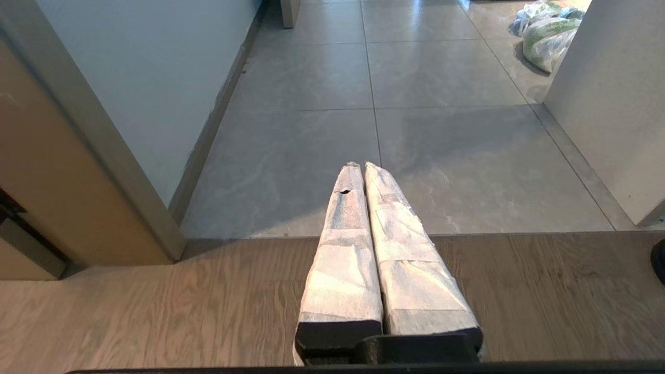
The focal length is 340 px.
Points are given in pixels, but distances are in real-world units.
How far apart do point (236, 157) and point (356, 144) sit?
1.345 feet

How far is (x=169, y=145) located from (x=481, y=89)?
3.890 ft

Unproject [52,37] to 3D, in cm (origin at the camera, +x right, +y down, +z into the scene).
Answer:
(-43.0, -24.1, 52.1)

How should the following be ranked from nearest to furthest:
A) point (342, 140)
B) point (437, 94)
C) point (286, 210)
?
point (286, 210) → point (342, 140) → point (437, 94)

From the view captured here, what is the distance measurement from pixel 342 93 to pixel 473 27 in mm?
961

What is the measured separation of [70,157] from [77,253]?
0.359 meters

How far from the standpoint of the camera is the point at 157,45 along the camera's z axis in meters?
0.863

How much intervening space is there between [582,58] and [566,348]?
0.901 meters

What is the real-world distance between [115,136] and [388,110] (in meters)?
0.933

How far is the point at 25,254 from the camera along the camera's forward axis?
2.597ft

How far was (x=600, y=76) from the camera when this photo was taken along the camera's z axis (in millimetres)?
1003

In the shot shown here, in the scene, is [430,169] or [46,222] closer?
[46,222]

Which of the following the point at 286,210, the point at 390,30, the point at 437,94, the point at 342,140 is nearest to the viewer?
the point at 286,210

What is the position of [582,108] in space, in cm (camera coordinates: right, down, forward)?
(80.6, -27.4, 108.3)

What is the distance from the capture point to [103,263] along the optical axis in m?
0.870

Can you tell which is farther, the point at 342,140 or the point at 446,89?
the point at 446,89

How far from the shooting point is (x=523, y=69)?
4.863 ft

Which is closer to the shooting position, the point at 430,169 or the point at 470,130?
the point at 430,169

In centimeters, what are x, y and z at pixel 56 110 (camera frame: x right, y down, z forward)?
(-44.4, -13.5, 54.4)

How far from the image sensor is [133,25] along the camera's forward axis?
30.00 inches

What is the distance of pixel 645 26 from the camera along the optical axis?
0.855 meters

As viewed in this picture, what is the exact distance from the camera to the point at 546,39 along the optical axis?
4.737ft

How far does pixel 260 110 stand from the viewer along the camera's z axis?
52.82 inches
